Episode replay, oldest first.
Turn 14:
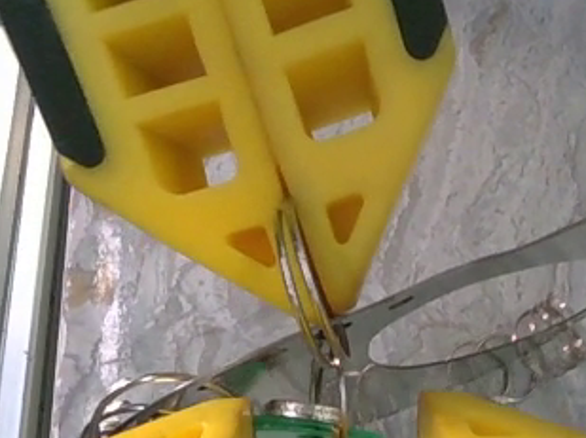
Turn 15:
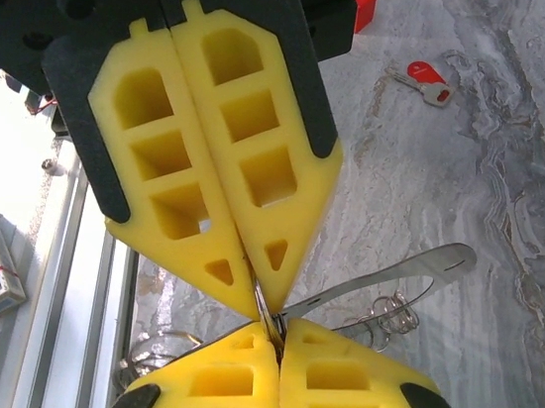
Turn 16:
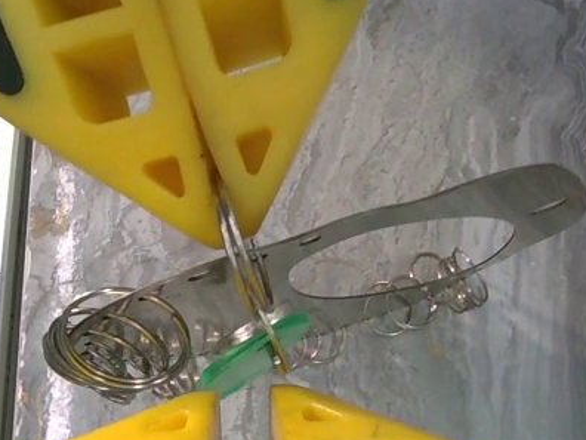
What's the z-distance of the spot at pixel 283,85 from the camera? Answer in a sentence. From the lens, the spot at pixel 283,85 is about 7.4 cm away.
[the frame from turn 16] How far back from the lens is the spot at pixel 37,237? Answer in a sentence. The spot at pixel 37,237 appears at a camera distance of 24.5 cm.
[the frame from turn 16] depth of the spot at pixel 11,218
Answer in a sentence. Measured from the camera, the spot at pixel 11,218 is 24.8 cm away.
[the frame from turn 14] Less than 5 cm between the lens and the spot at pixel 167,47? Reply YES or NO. NO
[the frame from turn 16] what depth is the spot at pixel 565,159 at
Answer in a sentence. The z-distance from the camera to the spot at pixel 565,159 is 27.3 cm.
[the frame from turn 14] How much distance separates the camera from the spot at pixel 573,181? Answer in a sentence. The depth at the spot at pixel 573,181 is 27.4 cm.
